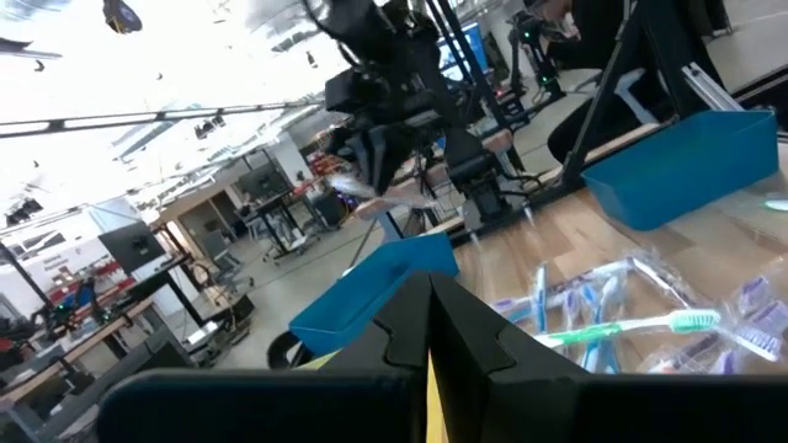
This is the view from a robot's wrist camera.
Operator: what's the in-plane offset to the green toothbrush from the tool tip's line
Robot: right: 21.8 cm, down: 12.2 cm
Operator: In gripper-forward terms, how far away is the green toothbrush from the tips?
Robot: about 17.2 cm
